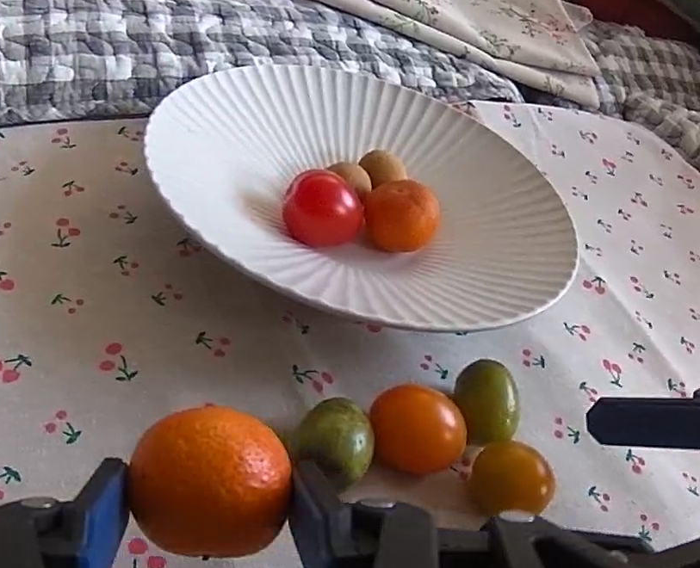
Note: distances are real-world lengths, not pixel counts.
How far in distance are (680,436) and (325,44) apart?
32.8cm

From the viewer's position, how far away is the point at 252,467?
0.420 ft

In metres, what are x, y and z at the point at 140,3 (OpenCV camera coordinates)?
(-0.127, -0.184, 0.371)

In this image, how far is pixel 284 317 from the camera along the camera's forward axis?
268 mm

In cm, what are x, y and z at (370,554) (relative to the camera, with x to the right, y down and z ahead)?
(0.5, 4.3, 9.7)

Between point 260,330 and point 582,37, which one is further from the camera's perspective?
point 582,37

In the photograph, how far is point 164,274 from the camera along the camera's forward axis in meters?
0.267

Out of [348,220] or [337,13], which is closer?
[348,220]

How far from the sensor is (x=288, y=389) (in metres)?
0.240

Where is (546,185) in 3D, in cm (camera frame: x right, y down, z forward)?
(11.0, -5.4, 34.1)

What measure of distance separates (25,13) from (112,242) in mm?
176

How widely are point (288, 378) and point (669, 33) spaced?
0.734 m

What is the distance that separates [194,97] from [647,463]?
11.15 inches

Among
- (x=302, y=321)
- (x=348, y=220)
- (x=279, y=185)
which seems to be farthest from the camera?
(x=279, y=185)

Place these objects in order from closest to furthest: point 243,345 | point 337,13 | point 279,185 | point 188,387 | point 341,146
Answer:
1. point 188,387
2. point 243,345
3. point 279,185
4. point 341,146
5. point 337,13

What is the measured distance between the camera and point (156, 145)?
0.884ft

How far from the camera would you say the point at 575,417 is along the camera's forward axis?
0.273 meters

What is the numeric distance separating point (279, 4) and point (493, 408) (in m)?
0.323

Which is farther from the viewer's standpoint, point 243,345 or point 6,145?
point 6,145

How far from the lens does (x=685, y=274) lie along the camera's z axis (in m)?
0.395

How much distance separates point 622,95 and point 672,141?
0.240 ft

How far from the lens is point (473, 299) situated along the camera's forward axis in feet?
0.873

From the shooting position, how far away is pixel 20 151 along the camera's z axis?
30.5 cm
